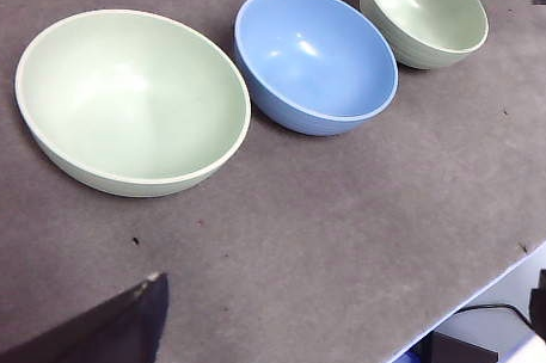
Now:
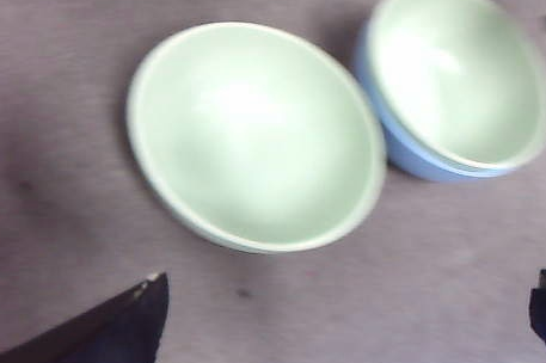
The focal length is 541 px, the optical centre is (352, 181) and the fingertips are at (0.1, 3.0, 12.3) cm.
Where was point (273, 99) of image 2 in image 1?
[157, 77]
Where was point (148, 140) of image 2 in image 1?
[34, 111]
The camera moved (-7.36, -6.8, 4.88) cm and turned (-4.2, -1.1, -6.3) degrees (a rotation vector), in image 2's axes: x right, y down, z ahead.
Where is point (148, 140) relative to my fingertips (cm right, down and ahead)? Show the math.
In image 1: (34, 111)
Lens distortion: small
Corrected for the turn = (34, 111) rotated by (4.2, 1.1, 6.3) degrees = (55, 37)
Disparity in y = 37 - 140 = -103 px
Pixels from centre = 37 - 181 = -144 px
Depth = (focal length * move down - pixels from centre * move ahead) / disparity = (541 * (-6.8) - (-144) * 4.88) / (-103) = (-3678.8 - (-702.72)) / (-103) = -2976.08 / (-103) = 28.9 cm
Right of the camera = (x - centre x) * depth / focal length = (148 - 352) * 28.9 / 541 = -10.9 cm
Down from the camera = (y - centre y) * depth / focal length = (140 - 181) * 28.9 / 541 = -2.2 cm
From the fingertips = (right, down, depth) - fingertips = (-10.9, -2.2, 28.9) - (0.1, 3.0, 12.3) = (-11.0, -5.2, 16.6) cm
Is that point where the fingertips would close? no
